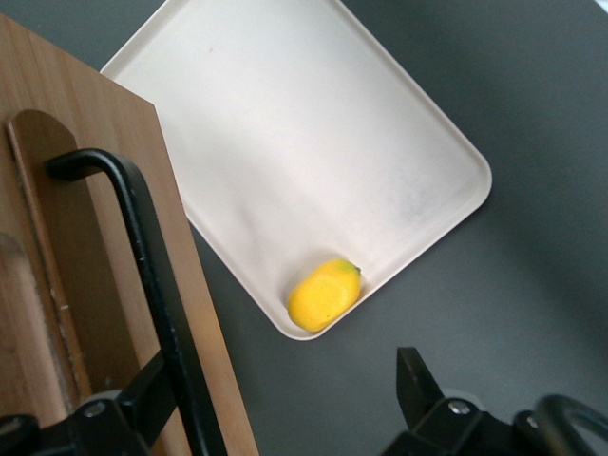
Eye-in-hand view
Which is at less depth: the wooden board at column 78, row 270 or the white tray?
Pretty sure it's the wooden board.
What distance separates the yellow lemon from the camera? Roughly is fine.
It's 345 mm away.
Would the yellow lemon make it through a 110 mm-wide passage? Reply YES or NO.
YES
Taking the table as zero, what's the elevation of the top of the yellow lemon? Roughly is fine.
Its top is 46 mm up.
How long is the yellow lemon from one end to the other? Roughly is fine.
Estimated 81 mm.
